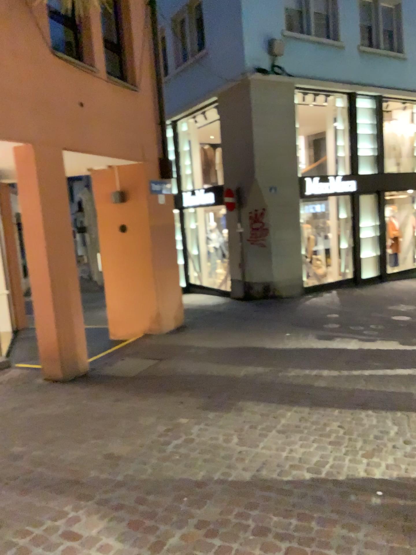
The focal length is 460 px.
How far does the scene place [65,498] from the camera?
2.72 meters

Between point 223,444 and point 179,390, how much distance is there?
4.38ft

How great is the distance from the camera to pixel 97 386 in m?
4.85

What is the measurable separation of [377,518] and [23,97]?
4684 millimetres

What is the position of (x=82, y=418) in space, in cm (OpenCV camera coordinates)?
(-107, 126, 396)

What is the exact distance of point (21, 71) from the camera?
15.3 ft

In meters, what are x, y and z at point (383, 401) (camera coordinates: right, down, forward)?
(1.56, 1.14, 4.08)

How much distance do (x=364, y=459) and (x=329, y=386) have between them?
1504 millimetres

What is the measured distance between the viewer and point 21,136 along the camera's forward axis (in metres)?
4.66

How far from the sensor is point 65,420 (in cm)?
392

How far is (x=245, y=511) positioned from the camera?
2537 millimetres

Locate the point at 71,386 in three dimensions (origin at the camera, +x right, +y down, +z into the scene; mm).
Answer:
(-1423, 1201, 4859)

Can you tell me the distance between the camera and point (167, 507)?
2.61 meters

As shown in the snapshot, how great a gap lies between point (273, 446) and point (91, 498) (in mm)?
1304

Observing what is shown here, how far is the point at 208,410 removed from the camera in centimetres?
409

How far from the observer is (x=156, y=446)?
11.0ft
